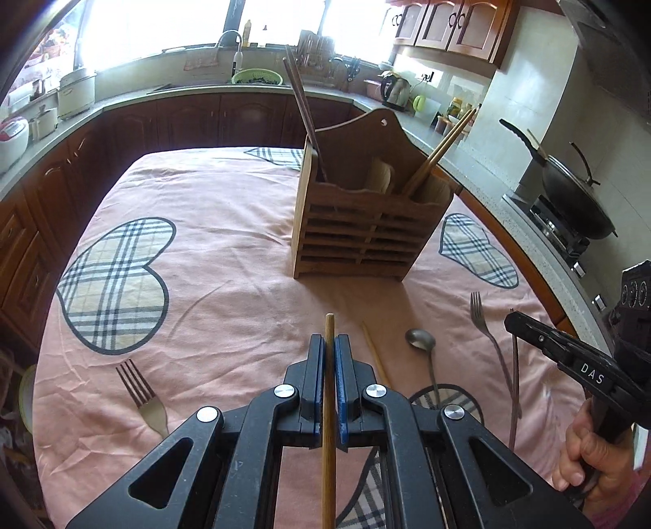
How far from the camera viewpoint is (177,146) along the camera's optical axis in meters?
1.122

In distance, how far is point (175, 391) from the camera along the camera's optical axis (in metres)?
0.181

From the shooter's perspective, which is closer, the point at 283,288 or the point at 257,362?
the point at 257,362

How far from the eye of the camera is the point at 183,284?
0.255m

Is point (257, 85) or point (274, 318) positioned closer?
point (274, 318)

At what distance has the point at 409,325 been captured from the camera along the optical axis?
0.294 m

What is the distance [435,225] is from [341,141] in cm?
14.0

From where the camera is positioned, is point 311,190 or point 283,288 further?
point 283,288

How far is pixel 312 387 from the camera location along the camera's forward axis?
81 mm

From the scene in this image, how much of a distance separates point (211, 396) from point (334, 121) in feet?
5.115

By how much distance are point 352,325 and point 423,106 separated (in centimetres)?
155.7

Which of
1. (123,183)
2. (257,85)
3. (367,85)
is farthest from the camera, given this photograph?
(367,85)

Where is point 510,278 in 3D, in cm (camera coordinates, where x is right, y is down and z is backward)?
(37.3, -0.1, -41.7)

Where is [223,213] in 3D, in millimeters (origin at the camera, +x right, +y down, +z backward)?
(-156, -99, -349)

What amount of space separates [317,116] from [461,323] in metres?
1.420

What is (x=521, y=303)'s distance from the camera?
1.241ft

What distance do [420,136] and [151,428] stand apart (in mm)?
1167

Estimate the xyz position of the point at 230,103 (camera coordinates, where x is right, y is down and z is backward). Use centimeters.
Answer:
(-52.4, -94.8, -104.8)

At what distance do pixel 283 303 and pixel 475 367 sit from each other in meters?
0.254

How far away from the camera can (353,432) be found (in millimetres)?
65

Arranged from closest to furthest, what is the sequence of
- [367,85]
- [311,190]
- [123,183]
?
[311,190], [123,183], [367,85]

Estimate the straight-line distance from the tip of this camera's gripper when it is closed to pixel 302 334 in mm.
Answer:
127

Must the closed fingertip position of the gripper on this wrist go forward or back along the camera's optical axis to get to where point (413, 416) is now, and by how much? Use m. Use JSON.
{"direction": "back", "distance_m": 0.066}

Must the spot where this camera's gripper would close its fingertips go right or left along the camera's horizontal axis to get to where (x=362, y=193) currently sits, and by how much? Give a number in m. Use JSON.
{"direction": "right", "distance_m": 0.033}

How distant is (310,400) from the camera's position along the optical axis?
75mm

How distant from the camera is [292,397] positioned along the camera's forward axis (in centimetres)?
7.5

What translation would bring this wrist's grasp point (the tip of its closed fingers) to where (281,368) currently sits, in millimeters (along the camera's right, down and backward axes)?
(-43, 49, -95)
